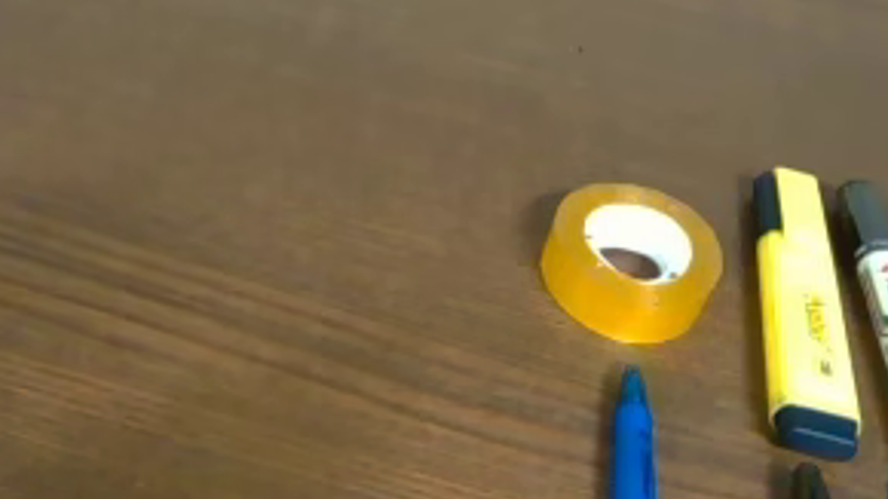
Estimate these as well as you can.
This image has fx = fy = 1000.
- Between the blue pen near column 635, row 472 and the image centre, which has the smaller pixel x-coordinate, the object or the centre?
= the centre
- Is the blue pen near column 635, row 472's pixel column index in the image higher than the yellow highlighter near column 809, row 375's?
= no
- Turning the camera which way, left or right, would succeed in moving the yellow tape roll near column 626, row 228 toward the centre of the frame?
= right
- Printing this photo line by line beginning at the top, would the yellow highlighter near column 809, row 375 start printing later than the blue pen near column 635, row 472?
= no
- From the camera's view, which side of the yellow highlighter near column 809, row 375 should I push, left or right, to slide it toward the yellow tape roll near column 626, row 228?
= right
